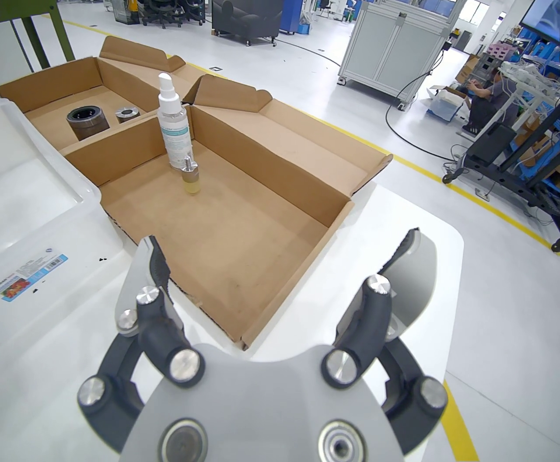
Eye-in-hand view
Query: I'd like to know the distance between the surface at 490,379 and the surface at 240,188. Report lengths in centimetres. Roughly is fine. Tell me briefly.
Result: ~130 centimeters
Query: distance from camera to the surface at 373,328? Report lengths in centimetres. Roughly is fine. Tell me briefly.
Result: Its depth is about 7 centimeters.
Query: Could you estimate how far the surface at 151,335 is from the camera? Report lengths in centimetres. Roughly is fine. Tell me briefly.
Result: Estimated at 7 centimeters.
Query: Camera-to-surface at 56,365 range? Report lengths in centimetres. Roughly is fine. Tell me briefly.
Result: Roughly 19 centimeters.
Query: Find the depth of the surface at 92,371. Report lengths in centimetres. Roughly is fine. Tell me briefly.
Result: That's 19 centimeters.
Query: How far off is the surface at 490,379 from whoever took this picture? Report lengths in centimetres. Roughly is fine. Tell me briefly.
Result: Around 78 centimeters.
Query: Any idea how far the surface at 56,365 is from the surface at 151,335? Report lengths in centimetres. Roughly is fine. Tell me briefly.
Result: My estimate is 24 centimeters.
